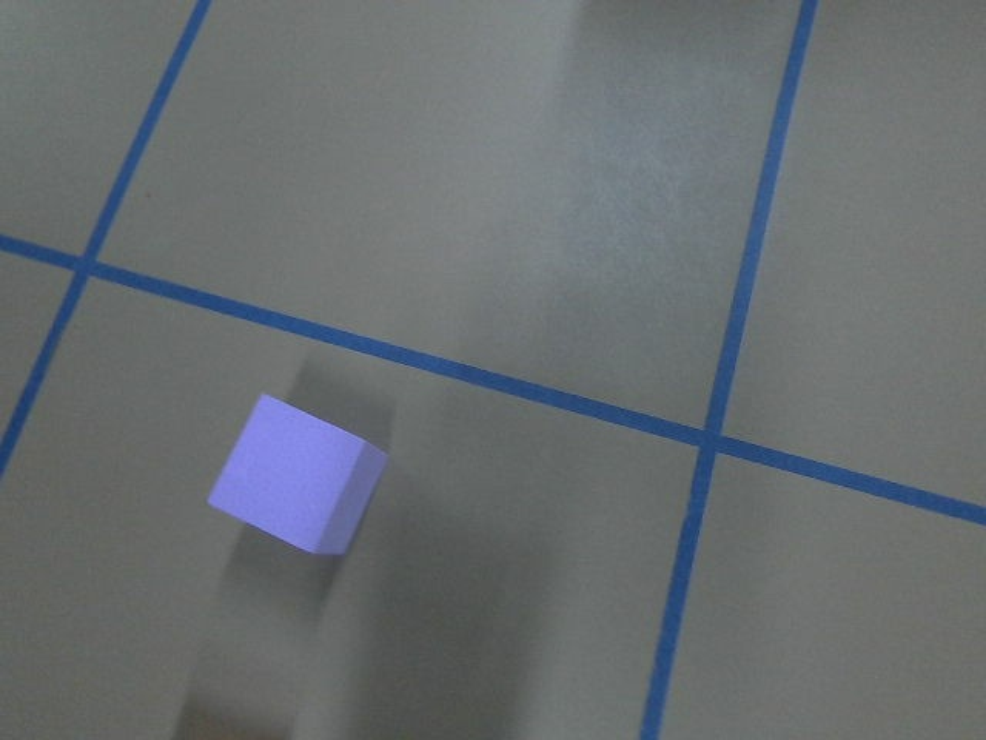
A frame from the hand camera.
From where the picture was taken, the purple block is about 35 centimeters away.
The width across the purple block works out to 8 centimeters.
